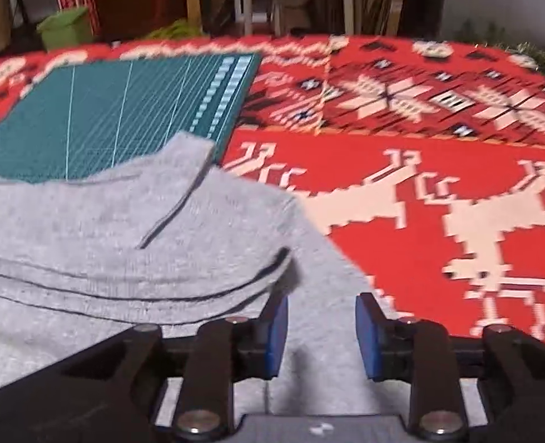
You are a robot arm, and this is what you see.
1. Which has the larger distance to the camera, the spot at (x=10, y=173) or the spot at (x=24, y=306)?
The spot at (x=10, y=173).
2. What's the camera's distance to the spot at (x=373, y=244) (inches)?
Roughly 9.6 inches.
3. Tell which is farther away: the spot at (x=142, y=120) or the spot at (x=441, y=29).
The spot at (x=441, y=29).
